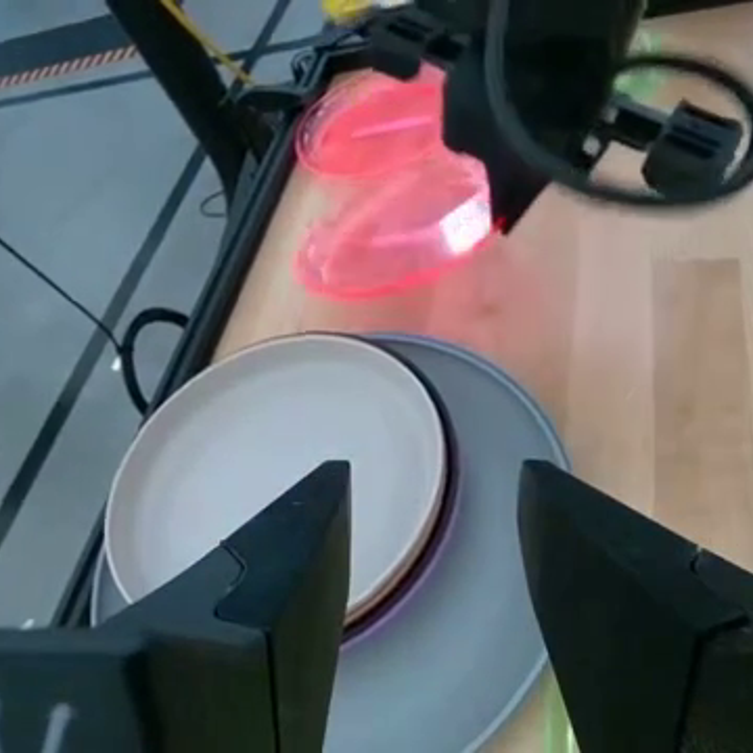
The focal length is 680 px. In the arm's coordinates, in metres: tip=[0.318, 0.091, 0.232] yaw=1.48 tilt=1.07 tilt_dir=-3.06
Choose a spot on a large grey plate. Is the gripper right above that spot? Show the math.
Large grey plate: pixel (440, 670)
Spot straight below the gripper: below the image
Gap right in the image ≈ -0.051 m
Gap up in the image ≈ 0.043 m
Image right, in the arm's axes = (cos(yaw), sin(yaw)) = (cos(1.48), sin(1.48)) = (0.091, 0.996)
Image up, in the arm's axes = (-sin(yaw), cos(yaw)) = (-0.996, 0.091)
Move = gap right * image right + gap up * image up = -0.051 * (0.091, 0.996) + 0.043 * (-0.996, 0.091) = (-0.047, -0.047) m
Target = tip + move = (0.318, 0.091) + (-0.047, -0.047) = (0.271, 0.044) m
Length of the move = sqrt((-0.047)^2 + (-0.047)^2) = 0.066 m
Lined up (within 0.02 m)? 0.066 >= 0.02, so no
